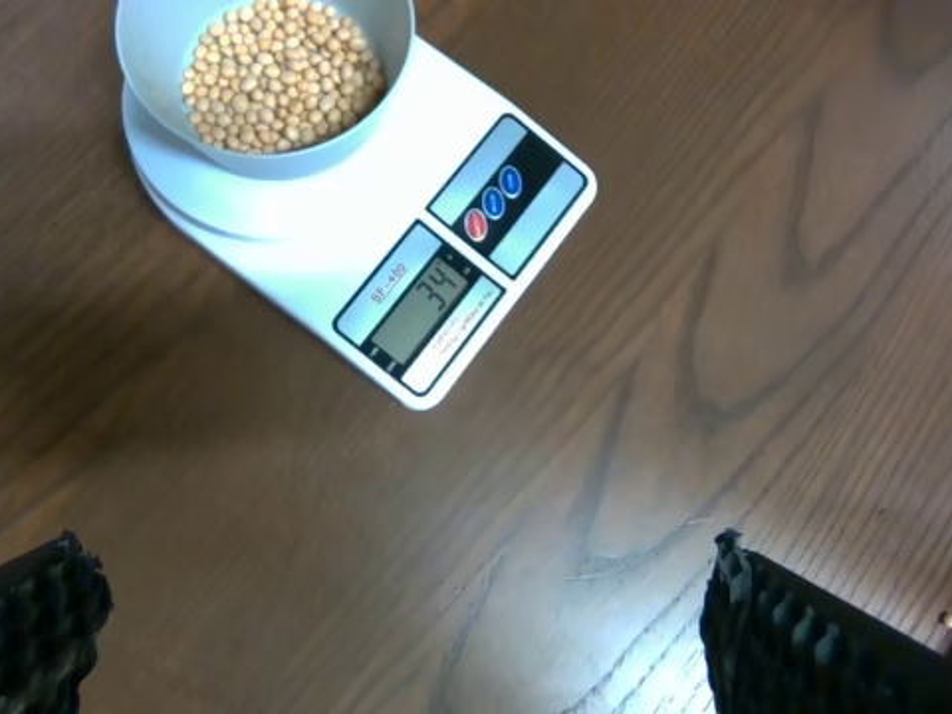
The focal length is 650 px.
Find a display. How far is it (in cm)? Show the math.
Position in the image: (433, 296)
Endpoints: (387, 352), (453, 270)
Apparent span = sqrt((453 - 387)^2 + (352 - 270)^2) = 105 px
Real span ≈ 5.1 cm
Depth = focal length * real span / apparent span = 650 * 5.1 / 105 = 31.6 cm
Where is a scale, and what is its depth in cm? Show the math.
Position in the image: (393, 246)
Endpoints: (252, 284), (434, 49)
Apparent span = sqrt((434 - 252)^2 + (284 - 49)^2) = 297 px
Real span ≈ 15.1 cm
Depth = focal length * real span / apparent span = 650 * 15.1 / 297 = 33.0 cm
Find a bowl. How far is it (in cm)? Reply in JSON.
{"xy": [155, 70], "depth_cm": 27.2}
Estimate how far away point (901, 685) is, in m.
0.063
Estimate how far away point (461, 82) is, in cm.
32.3
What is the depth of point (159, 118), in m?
0.244
